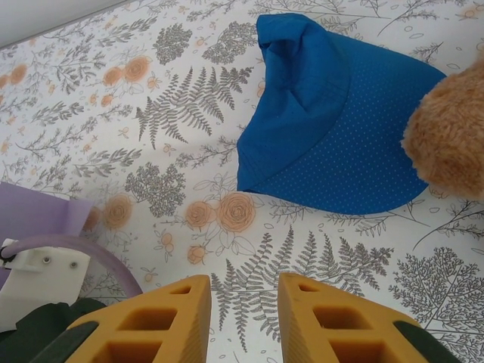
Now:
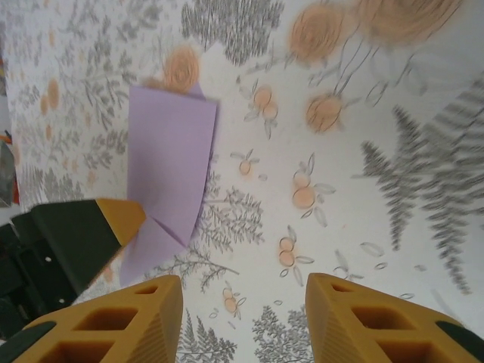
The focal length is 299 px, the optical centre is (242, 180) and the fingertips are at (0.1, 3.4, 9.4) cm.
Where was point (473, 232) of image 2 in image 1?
[250, 321]
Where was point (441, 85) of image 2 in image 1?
[243, 253]
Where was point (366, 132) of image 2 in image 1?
[213, 268]
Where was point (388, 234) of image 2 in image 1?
[218, 322]
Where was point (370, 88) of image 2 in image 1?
[217, 247]
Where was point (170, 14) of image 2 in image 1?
[119, 174]
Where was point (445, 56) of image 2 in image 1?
[245, 241]
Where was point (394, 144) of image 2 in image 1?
[224, 275]
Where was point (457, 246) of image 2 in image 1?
[244, 327]
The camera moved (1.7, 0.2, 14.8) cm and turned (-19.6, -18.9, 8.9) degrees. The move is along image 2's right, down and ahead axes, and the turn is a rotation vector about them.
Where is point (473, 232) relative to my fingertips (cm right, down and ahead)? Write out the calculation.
Match in image 1: (250, 321)
Lens distortion: small
With the camera's turn undone = (250, 321) rotated by (19.6, 18.9, -8.9) degrees = (362, 204)
Disparity in x = 362 - 473 = -111 px
Pixels from centre = 362 - 242 = 120 px
Depth = (focal length · move right - pixels from centre · move ahead) / disparity = (299 · 1.7 - 120 · 14.8) / (-111) = (508.3 - 1776) / (-111) = -1267.7 / (-111) = 11.4 cm
Right of the camera = (x - centre x) · depth / focal length = (473 - 242) · 11.4 / 299 = 8.8 cm
Down from the camera = (y - centre y) · depth / focal length = (232 - 180) · 11.4 / 299 = 2.0 cm
From the fingertips = (right, down, depth) - fingertips = (8.8, 2.0, 11.4) - (0.1, 3.4, 9.4) = (8.7, -1.4, 2.0) cm
Would the fingertips close on that exact spot? no
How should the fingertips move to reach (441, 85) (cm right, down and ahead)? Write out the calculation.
Match in image 1: (243, 253)
Lens distortion: small
With the camera's turn undone = (243, 253) rotated by (19.6, 18.9, -8.9) degrees = (349, 141)
Disparity in x = 349 - 441 = -92 px
Pixels from centre = 349 - 242 = 107 px
Depth = (focal length · move right - pixels from centre · move ahead) / disparity = (299 · 1.7 - 107 · 14.8) / (-92) = (508.3 - 1583.6) / (-92) = -1075.3 / (-92) = 11.7 cm
Right of the camera = (x - centre x) · depth / focal length = (441 - 242) · 11.7 / 299 = 7.8 cm
Down from the camera = (y - centre y) · depth / focal length = (85 - 180) · 11.7 / 299 = -3.7 cm
From the fingertips = (right, down, depth) - fingertips = (7.8, -3.7, 11.7) - (0.1, 3.4, 9.4) = (7.7, -7.1, 2.3) cm
Would the fingertips close on that exact spot? no
